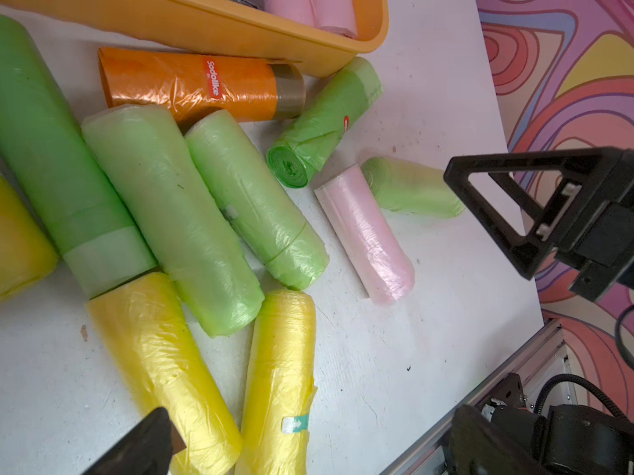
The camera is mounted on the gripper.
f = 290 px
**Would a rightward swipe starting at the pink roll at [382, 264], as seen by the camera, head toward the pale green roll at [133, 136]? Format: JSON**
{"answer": "no"}

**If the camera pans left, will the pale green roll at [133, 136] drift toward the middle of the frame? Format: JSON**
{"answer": "yes"}

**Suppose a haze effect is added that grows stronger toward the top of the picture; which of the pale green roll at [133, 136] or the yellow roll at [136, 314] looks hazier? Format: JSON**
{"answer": "the pale green roll"}

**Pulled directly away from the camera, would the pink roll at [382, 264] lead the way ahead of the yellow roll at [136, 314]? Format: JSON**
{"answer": "yes"}

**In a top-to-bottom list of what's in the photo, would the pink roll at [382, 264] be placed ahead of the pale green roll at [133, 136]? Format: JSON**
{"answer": "no"}

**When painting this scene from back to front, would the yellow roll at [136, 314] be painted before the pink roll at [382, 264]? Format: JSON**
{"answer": "no"}

